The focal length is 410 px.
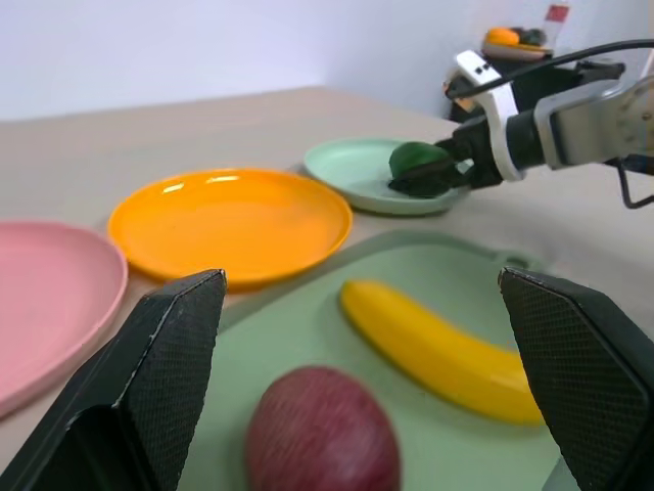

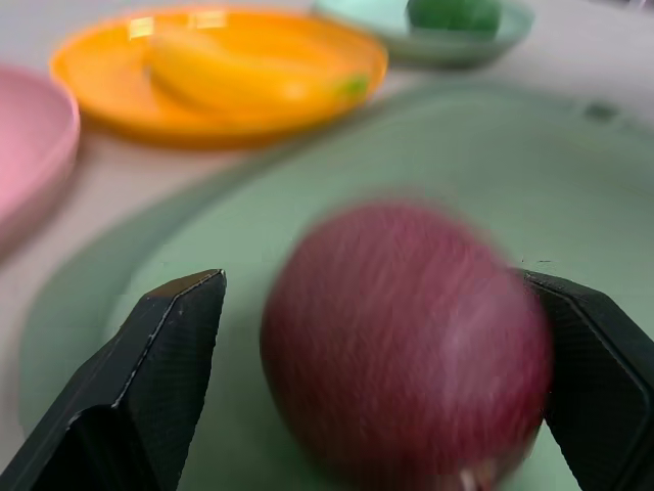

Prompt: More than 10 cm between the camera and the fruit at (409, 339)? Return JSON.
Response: {"estimate": false}

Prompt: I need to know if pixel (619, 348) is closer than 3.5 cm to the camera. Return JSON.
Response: {"estimate": false}

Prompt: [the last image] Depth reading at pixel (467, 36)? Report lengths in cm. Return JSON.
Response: {"estimate_cm": 29.5}

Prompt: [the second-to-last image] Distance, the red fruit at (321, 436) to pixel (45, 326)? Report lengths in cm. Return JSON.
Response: {"estimate_cm": 19.5}

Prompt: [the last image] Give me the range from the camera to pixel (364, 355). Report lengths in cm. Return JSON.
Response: {"estimate_cm": 6.4}

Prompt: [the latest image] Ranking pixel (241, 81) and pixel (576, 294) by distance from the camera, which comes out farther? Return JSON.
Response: {"estimate": "pixel (241, 81)"}

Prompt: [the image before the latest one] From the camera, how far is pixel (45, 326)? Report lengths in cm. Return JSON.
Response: {"estimate_cm": 23.4}

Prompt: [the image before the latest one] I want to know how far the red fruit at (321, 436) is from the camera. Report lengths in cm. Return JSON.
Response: {"estimate_cm": 13.0}

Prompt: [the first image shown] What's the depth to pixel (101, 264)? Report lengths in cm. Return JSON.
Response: {"estimate_cm": 26.9}

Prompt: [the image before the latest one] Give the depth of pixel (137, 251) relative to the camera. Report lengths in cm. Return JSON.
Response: {"estimate_cm": 28.9}

